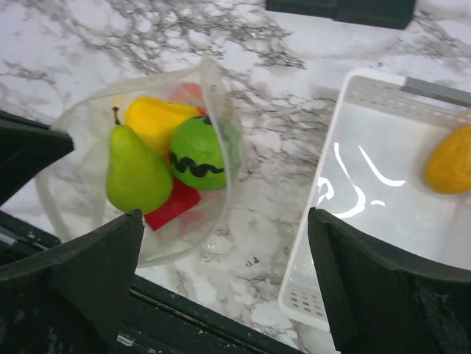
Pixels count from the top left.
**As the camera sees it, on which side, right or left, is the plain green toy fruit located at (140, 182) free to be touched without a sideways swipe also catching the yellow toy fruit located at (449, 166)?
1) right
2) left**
2)

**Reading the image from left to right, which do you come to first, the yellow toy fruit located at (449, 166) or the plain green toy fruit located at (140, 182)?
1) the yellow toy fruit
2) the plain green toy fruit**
2)

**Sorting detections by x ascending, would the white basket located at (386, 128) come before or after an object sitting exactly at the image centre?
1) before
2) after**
2)

